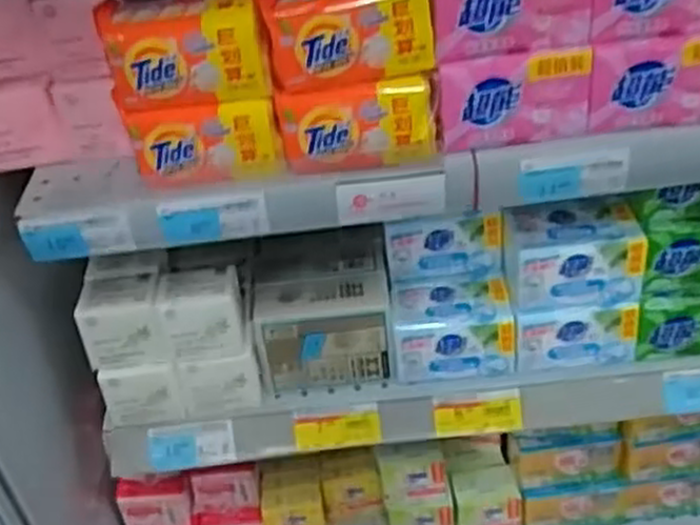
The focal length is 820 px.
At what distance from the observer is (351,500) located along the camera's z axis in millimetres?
936

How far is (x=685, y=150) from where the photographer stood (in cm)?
61.6

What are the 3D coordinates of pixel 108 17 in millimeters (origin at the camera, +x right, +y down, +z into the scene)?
(-164, -167, 554)

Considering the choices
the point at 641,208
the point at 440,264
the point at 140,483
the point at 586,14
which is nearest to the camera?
the point at 586,14

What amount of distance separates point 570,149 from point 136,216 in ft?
1.066

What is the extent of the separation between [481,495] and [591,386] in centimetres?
18.3

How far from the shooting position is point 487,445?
0.922 m

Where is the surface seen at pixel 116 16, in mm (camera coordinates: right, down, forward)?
(-160, -168, 555)

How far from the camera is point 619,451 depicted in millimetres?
861

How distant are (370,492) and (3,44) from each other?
605 mm

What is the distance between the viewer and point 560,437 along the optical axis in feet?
2.776

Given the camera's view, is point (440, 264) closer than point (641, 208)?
No

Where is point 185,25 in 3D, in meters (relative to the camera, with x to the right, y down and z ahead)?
(-0.110, -0.159, 0.547)

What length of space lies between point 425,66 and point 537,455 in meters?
0.467

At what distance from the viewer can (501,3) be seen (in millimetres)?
558

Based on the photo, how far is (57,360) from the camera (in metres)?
0.743

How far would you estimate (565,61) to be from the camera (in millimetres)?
581

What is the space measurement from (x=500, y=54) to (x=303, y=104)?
143 mm

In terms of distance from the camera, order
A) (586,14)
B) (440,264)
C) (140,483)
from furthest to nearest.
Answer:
(140,483)
(440,264)
(586,14)

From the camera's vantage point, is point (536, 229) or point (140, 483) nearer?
point (536, 229)

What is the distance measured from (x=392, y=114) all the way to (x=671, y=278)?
31.7 cm

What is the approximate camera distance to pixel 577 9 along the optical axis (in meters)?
0.573

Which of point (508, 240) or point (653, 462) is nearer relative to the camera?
point (508, 240)
